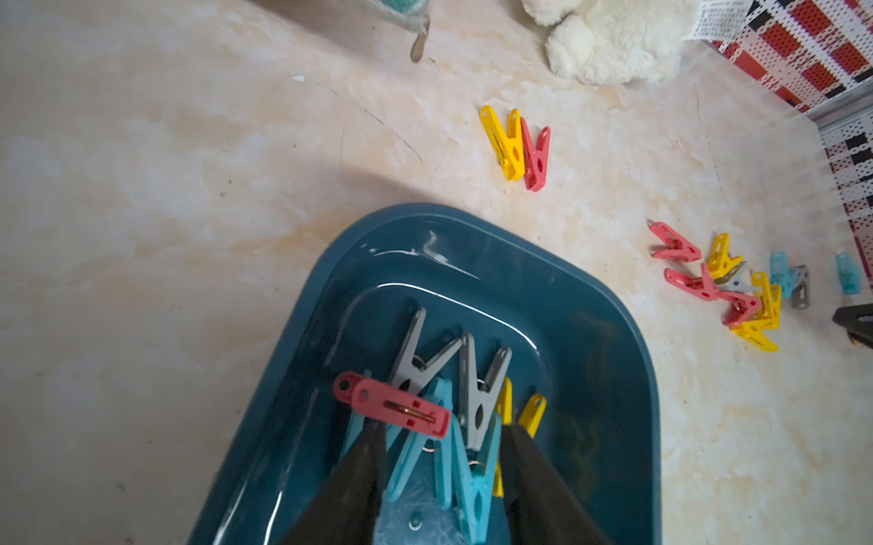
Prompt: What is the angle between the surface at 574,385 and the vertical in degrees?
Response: 7

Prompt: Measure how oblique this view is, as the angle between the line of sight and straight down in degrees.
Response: 26

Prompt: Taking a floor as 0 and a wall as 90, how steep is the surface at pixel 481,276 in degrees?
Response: 85

